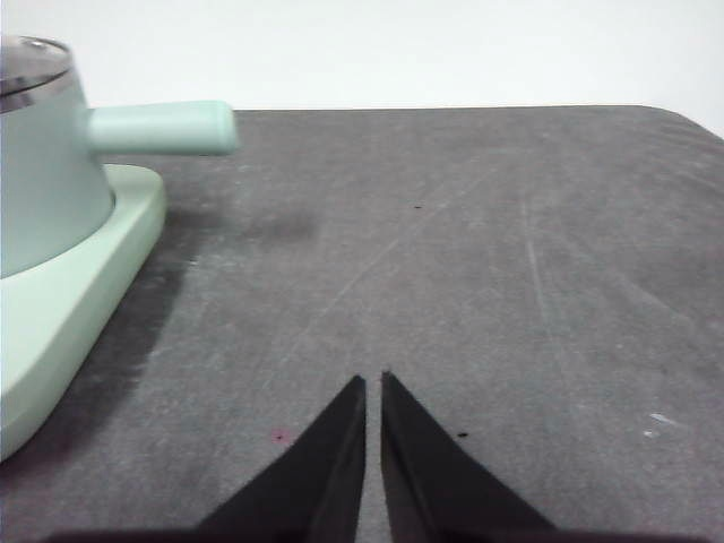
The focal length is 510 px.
Query: How far back from the lens is the surface at 166,348?
(1) 302 mm
(2) 458 mm
Result: 1
Query: Can you tell me which is farther away, the steamer seen at 45,182 or the surface at 707,224?
(1) the steamer seen at 45,182
(2) the surface at 707,224
Result: 2
Query: How far does the surface at 155,197 lie from the point of view of this shot?
(1) 350 mm
(2) 701 mm
Result: 1
Query: Depth estimate for the surface at 681,301, please.
(1) 176 mm
(2) 345 mm
(3) 89 mm
Result: 2
